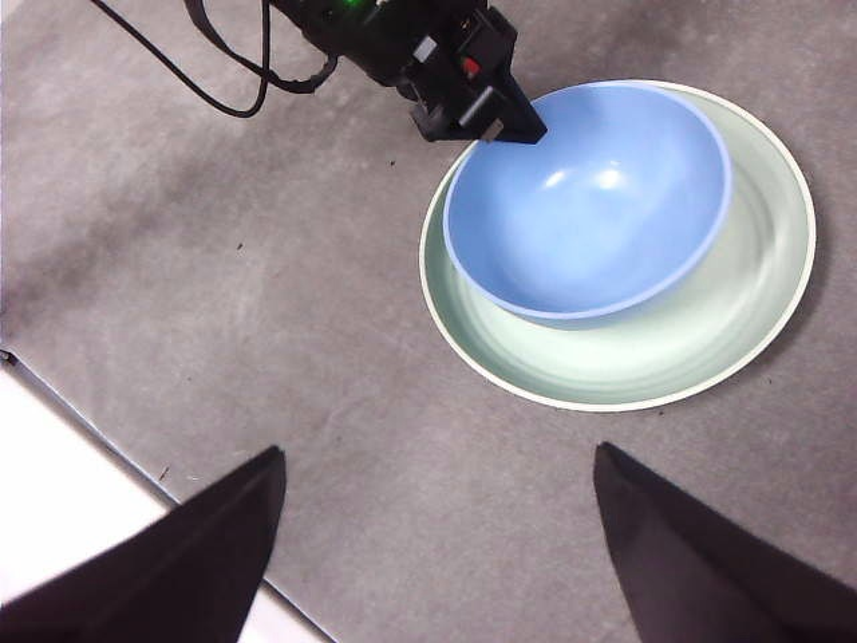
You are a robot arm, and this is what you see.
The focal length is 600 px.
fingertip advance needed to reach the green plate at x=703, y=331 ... 0.179 m
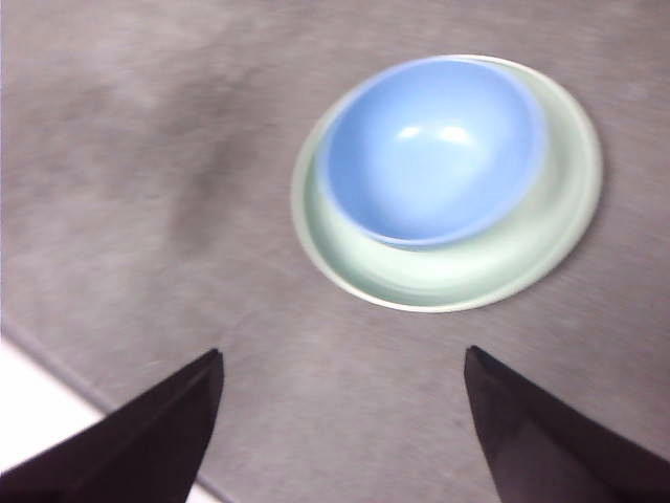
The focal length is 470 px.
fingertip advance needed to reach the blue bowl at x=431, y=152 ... 0.261 m
